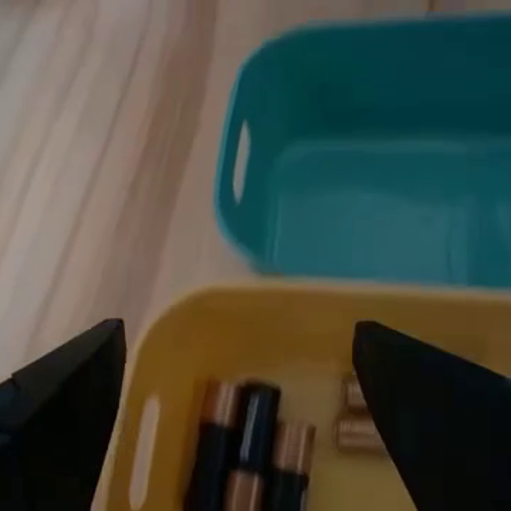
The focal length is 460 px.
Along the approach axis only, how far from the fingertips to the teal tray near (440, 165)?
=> Something like 10.7 centimetres.
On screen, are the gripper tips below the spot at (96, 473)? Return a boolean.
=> False.
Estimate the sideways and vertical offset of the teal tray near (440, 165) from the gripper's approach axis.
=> In the end effector's frame, pointing the fingers straight at the teal tray near (440, 165) calls for a shift of 9.7 centimetres to the right and 2.6 centimetres up.
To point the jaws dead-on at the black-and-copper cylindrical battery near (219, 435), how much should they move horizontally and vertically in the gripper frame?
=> In the tool frame, pointing the fingers straight at the black-and-copper cylindrical battery near (219, 435) calls for a shift of 0.2 centimetres to the left and 6.0 centimetres down.
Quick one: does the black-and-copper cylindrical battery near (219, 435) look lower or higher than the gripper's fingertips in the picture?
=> In the picture, the black-and-copper cylindrical battery near (219, 435) appears lower than the gripper's fingertips.
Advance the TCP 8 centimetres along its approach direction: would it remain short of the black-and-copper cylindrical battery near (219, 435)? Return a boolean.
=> false
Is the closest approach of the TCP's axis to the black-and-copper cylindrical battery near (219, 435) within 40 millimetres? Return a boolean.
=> false
